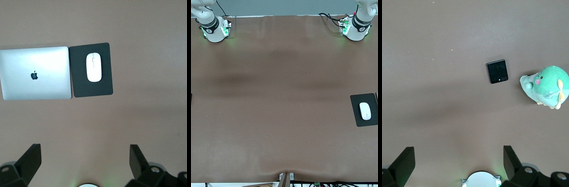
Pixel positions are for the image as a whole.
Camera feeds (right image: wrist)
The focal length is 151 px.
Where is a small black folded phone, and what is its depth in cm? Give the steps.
Pixel: (497, 71)
Edge pixels: (495, 61), (499, 81)
Size in the image = √((499 − 495)² + (81 − 61)²) = 20 px
Real size ≈ 8.2 cm
Depth = focal length × real size ÷ size in the image = 151 × 8.2 ÷ 20 = 61.9 cm
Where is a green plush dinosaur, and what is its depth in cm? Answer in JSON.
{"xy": [546, 86], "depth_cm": 43.8}
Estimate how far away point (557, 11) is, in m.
0.536
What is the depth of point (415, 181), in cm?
73.2
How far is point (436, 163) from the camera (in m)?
0.704
